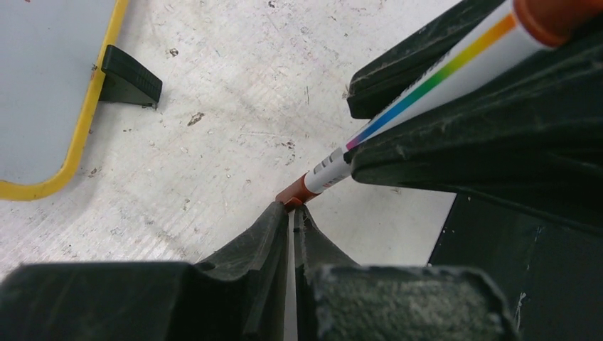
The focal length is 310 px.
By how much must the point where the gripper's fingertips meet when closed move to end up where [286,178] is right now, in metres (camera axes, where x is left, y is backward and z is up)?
(0.002, -0.023, 0.014)

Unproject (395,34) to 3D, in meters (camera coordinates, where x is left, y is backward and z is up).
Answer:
(-0.073, -0.232, 0.106)

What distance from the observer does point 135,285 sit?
0.107 feet

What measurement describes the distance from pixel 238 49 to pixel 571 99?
7.03 inches

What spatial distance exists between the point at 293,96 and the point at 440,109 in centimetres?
13.9

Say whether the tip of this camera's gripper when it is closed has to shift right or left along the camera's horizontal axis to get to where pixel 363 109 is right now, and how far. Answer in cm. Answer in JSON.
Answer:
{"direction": "right", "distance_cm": 2.3}

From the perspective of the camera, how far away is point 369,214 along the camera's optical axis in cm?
17.9

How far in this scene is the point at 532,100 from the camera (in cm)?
4.9

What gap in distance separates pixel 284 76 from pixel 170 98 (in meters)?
0.069

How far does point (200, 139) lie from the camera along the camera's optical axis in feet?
0.546

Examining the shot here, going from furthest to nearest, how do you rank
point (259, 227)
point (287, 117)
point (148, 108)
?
1. point (287, 117)
2. point (148, 108)
3. point (259, 227)

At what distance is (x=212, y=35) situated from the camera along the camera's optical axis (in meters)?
0.189

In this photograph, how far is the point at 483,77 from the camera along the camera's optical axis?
0.173ft

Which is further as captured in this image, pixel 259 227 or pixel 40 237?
pixel 40 237

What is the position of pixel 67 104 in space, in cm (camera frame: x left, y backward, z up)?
(9.7, -12.7, 2.9)

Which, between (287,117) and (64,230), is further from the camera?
(287,117)

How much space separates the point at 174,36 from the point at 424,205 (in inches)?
7.22

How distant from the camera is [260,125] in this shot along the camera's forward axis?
0.586 ft

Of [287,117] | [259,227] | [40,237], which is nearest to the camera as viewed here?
[259,227]

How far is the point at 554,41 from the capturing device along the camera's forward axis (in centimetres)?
4.5

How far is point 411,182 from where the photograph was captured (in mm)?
77

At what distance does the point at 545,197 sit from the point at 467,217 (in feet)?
0.438

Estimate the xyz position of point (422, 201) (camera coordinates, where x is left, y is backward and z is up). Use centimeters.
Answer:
(-7.7, -19.2, -1.7)

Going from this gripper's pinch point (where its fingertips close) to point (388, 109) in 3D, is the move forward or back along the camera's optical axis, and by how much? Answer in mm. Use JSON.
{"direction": "back", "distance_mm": 78}

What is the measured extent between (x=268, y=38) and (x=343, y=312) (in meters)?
0.200

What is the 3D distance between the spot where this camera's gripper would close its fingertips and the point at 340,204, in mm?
39
